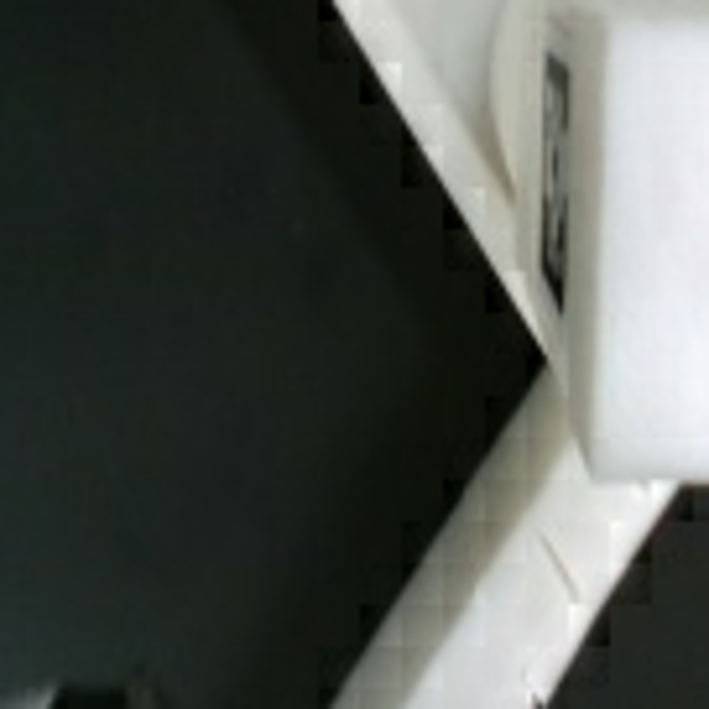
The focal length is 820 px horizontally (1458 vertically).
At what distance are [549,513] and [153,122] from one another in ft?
0.325

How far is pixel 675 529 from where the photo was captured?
0.662ft

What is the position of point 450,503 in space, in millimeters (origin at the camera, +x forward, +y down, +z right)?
(202, 21, 24)

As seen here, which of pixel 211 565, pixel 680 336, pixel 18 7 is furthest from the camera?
pixel 211 565

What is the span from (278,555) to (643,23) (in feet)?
0.469

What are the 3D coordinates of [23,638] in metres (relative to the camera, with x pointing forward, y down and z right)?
(0.215, 0.039, -0.080)

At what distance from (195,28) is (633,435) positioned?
123 millimetres

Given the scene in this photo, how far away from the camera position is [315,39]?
18.1 cm

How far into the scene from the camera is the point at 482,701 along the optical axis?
0.594 feet

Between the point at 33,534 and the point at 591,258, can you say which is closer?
the point at 591,258

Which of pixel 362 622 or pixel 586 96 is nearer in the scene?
pixel 586 96

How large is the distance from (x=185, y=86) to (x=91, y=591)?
0.248 feet

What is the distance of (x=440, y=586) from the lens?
19.1cm

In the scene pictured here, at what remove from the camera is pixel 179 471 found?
0.204m

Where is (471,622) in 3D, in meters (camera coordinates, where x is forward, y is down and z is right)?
(0.177, 0.033, 0.025)

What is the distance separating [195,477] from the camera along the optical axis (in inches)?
8.05

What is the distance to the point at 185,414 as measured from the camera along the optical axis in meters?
0.201

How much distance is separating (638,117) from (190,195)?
0.415 ft

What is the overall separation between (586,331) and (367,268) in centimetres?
10.5

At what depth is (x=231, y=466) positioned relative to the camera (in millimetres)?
203

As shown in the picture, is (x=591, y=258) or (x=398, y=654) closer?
(x=591, y=258)

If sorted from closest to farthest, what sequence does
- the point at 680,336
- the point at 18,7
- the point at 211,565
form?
the point at 680,336 → the point at 18,7 → the point at 211,565

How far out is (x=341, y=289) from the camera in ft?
0.633
